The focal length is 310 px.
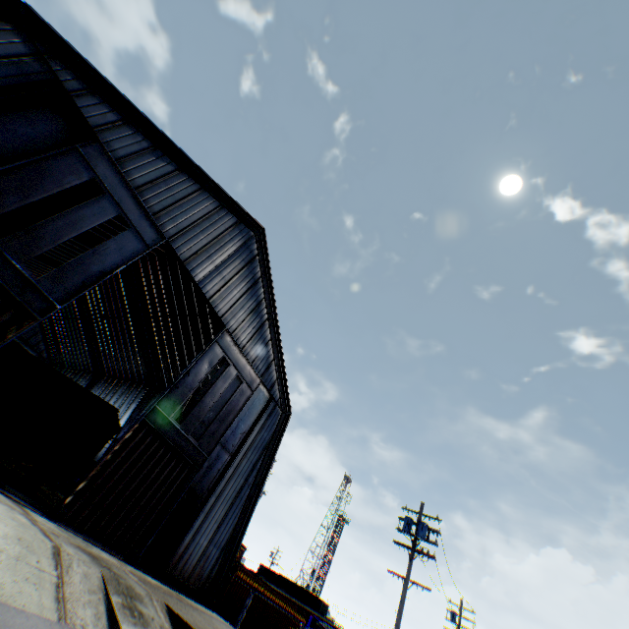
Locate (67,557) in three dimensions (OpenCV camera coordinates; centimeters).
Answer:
(-661, 650, 841)

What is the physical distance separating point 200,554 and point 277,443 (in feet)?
23.4

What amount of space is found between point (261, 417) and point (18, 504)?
11969mm

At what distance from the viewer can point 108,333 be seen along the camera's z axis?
36.4 meters

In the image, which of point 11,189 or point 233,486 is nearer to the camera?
point 11,189

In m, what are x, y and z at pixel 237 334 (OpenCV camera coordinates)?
(-4.68, 1.22, 19.08)

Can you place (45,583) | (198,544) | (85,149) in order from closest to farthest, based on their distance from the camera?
(45,583)
(85,149)
(198,544)

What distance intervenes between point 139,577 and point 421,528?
13987 millimetres

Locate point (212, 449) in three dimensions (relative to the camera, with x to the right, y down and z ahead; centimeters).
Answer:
(-558, 742, 1727)

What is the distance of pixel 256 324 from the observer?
20.4m

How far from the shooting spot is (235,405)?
61.2 feet

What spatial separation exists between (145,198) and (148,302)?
1800 cm

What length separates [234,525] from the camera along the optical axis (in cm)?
1864

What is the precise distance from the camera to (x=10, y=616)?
564cm

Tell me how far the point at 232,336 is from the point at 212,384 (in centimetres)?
291

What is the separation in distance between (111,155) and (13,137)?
9.87 feet

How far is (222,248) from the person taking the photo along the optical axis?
1828 cm

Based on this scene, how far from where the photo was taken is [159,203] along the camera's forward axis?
15.2m

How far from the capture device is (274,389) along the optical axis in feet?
71.5

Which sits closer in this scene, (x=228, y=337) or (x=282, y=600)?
(x=228, y=337)

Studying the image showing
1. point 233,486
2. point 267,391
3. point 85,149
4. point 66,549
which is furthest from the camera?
point 267,391

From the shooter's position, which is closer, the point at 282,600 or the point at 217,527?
the point at 217,527

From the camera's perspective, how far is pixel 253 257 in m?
20.3
